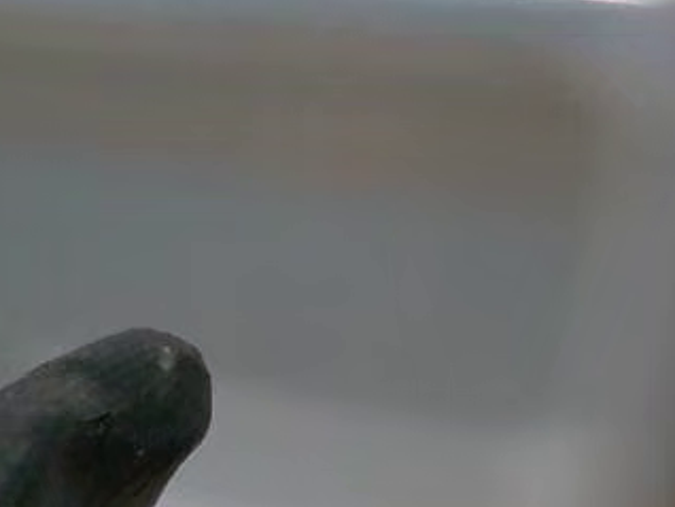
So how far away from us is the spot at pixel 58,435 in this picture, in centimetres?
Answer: Roughly 7.2 cm.
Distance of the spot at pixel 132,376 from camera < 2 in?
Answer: No.
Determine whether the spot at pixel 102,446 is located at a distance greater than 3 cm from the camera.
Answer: Yes.
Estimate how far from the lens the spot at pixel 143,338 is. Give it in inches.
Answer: Roughly 3.8 in.
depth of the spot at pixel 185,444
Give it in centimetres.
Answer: Roughly 9.4 cm.
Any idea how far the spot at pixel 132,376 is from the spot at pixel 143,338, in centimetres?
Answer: Roughly 1.0 cm.
